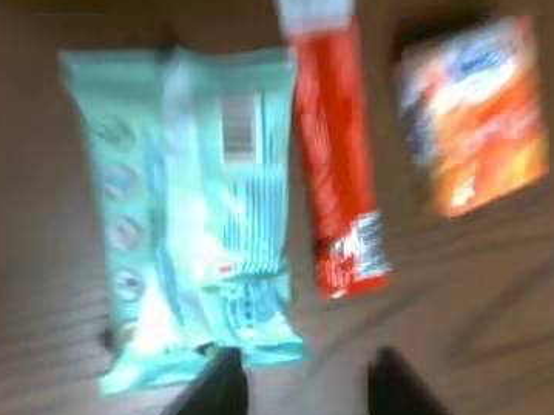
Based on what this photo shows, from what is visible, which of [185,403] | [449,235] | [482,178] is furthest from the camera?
[449,235]

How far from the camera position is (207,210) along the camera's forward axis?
197mm

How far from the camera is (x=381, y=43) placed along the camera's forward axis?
22.2 cm

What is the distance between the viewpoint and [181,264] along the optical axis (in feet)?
0.65

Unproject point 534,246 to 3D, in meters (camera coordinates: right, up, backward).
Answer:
(0.145, -0.022, -0.273)

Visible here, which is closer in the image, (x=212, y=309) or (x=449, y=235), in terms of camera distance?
(x=212, y=309)

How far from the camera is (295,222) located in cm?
23.2

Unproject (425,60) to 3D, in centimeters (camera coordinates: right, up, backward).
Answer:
(6.1, 6.1, -20.3)

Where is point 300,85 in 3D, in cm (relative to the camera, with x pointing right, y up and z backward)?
(1.0, 5.2, -21.2)

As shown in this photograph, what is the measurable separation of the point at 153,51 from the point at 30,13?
45mm

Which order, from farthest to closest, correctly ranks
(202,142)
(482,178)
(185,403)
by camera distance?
(482,178), (202,142), (185,403)

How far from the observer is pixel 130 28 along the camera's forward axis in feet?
0.64

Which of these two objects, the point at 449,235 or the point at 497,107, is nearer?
the point at 497,107

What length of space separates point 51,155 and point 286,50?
4.05 inches

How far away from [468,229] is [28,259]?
207mm

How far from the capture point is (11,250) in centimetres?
20.4

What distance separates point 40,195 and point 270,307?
0.10m

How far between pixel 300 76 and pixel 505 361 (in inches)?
8.13

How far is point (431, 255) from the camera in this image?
256mm

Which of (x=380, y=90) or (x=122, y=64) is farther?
(x=380, y=90)

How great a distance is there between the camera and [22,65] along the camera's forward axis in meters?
0.19

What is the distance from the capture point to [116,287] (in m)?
0.20
